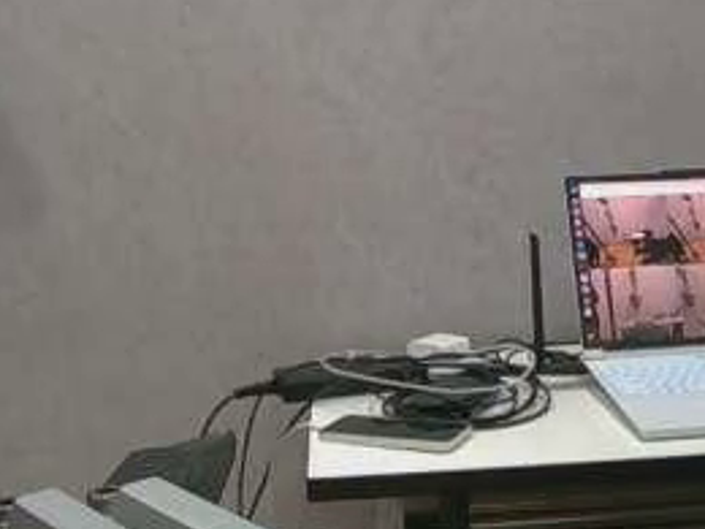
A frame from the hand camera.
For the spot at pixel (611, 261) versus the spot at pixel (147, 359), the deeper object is the spot at pixel (147, 359).
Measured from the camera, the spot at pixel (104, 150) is 4.9 feet away.
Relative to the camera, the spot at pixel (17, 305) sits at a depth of 5.0 feet.
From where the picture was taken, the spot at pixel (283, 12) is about 4.9 feet away.
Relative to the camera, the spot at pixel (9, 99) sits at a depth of 4.9 feet.
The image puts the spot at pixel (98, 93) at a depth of 4.9 feet.
